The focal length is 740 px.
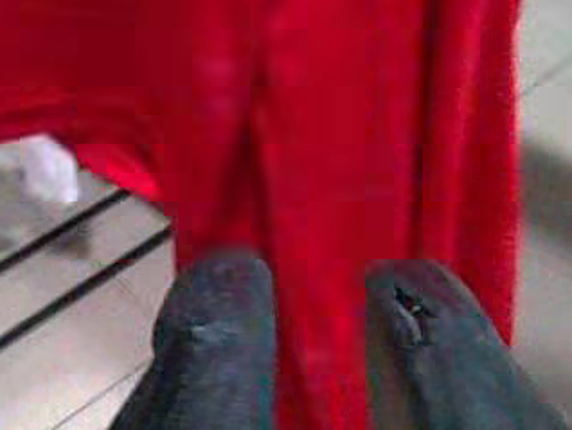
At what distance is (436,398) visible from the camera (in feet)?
0.21

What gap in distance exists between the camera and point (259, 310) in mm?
78

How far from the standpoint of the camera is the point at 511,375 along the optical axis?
69 mm

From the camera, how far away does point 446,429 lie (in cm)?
6.3

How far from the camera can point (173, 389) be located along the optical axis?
0.07 metres

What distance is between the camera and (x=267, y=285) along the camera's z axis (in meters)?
0.09

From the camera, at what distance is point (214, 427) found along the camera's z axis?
0.202 feet
